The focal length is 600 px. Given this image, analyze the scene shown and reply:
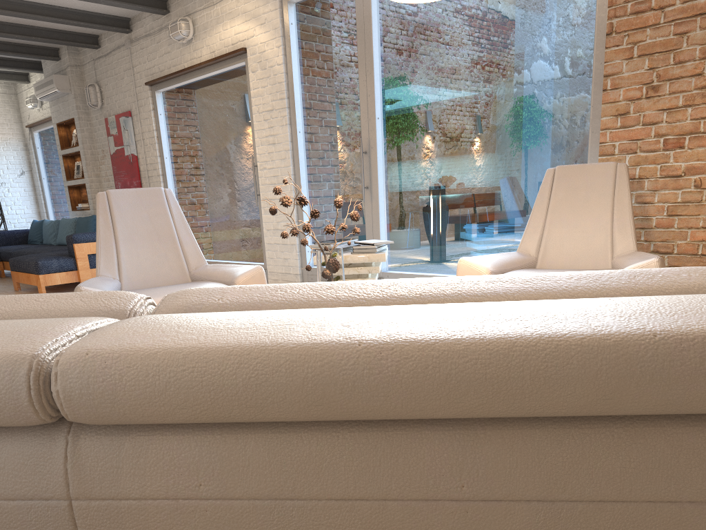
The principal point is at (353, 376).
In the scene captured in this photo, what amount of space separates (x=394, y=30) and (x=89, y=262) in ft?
14.0

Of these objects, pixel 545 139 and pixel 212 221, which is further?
pixel 212 221

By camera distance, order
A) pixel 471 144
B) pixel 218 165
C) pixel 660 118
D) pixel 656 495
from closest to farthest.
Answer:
pixel 656 495 < pixel 660 118 < pixel 471 144 < pixel 218 165

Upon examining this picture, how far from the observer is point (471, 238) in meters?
4.65

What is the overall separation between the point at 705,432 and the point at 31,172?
39.8ft

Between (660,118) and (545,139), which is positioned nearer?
(660,118)

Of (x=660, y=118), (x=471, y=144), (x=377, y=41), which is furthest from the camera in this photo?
(x=377, y=41)

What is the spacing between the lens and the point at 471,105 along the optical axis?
14.4 feet

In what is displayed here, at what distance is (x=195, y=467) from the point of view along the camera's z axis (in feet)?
2.24

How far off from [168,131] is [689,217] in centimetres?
605

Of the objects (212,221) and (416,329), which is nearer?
(416,329)

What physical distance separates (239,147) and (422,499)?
6.43 m

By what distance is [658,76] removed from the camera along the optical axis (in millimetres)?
3418

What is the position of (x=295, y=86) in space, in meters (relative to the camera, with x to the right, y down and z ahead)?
(-0.53, -2.68, 5.54)

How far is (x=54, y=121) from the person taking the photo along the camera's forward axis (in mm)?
8939

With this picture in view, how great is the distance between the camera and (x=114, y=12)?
688 centimetres

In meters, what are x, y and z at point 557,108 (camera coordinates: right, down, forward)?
(1.35, -1.76, 3.96)

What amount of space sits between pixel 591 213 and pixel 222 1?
453 centimetres

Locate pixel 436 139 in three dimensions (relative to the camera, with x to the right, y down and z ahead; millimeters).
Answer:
(645, -1846, 4666)

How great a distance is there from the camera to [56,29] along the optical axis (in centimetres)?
740

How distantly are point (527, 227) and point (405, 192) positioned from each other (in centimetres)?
163

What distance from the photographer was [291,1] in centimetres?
533

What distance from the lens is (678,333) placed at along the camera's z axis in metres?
0.60
